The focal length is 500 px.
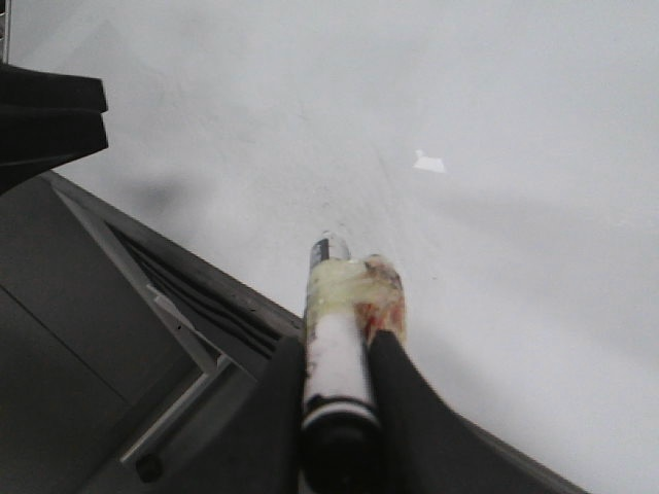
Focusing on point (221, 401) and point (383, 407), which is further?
point (221, 401)

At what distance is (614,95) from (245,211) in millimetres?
267

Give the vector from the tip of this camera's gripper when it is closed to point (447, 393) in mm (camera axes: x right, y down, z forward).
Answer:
(64, 58, 172)

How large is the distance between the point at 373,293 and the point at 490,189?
16.0cm

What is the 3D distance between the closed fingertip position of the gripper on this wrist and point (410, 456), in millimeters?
51

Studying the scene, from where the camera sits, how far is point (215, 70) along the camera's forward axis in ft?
1.402

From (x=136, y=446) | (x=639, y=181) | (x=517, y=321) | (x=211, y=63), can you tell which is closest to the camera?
(x=639, y=181)

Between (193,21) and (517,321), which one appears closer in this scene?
(517,321)

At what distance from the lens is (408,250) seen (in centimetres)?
30.1

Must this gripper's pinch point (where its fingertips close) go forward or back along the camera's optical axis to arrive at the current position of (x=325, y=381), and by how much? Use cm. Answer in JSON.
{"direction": "back", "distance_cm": 2.8}

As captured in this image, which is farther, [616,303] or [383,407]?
[616,303]

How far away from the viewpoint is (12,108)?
10.11 inches

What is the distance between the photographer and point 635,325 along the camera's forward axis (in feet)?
0.734

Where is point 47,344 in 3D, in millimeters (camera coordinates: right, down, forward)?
(-612, 231, 1089)

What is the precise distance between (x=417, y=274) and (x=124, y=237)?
0.381 metres

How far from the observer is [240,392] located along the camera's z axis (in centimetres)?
135.8

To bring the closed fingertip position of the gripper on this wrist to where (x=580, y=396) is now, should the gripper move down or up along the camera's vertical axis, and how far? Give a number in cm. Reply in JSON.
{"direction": "down", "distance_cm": 4.4}

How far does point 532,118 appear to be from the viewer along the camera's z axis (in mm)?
249

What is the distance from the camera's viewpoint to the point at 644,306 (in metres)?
0.221

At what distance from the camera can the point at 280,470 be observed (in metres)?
0.067

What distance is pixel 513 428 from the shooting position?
0.264m

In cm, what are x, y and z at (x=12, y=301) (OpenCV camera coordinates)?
(-62.9, 12.7, 99.8)

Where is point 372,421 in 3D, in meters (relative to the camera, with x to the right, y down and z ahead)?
(0.006, 0.029, 0.081)

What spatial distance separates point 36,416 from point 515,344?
121.8cm

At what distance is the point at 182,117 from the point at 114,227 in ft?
0.551

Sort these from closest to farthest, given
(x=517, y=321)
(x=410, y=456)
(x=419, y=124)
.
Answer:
(x=410, y=456), (x=517, y=321), (x=419, y=124)

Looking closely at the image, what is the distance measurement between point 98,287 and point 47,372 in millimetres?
215
